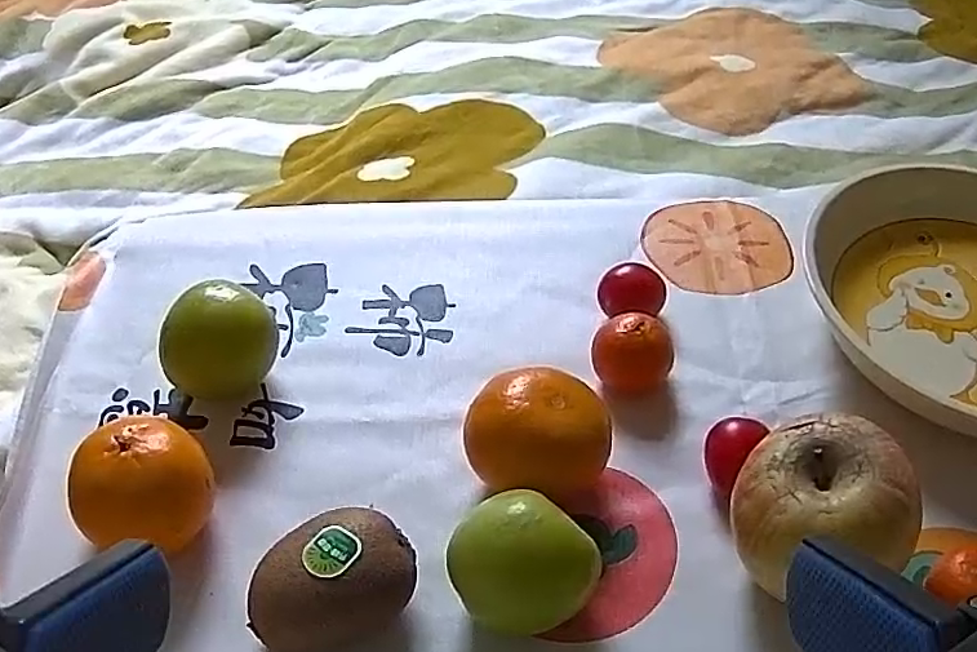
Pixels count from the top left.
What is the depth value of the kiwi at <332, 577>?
around 33 centimetres
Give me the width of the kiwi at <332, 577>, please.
around 5 centimetres
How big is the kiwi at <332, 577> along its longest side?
around 6 centimetres
